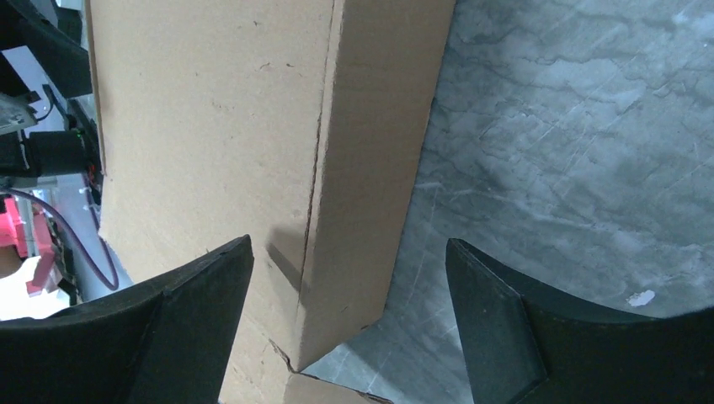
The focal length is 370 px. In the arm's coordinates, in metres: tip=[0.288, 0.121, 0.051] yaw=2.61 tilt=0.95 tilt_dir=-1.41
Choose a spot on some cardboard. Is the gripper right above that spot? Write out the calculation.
Cardboard: pixel (263, 96)
Going straight down, the gripper lands at: (349, 246)
Error right in the picture ≈ -0.025 m
Error up in the picture ≈ 0.060 m
Picture right, in the arm's axes = (cos(yaw), sin(yaw)) = (cos(2.61), sin(2.61)) = (-0.862, 0.507)
Picture up, in the arm's axes = (-sin(yaw), cos(yaw)) = (-0.507, -0.862)
Move = error right × picture right + error up × picture up = -0.025 × (-0.862, 0.507) + 0.060 × (-0.507, -0.862) = (-0.009, -0.064) m
Target = tip + move = (0.288, 0.121) + (-0.009, -0.064) = (0.279, 0.057) m
Length of the move = √((-0.009)² + (-0.064)²) = 0.065 m
Lined up (within 0.02 m)? 0.065 ≥ 0.02, so no
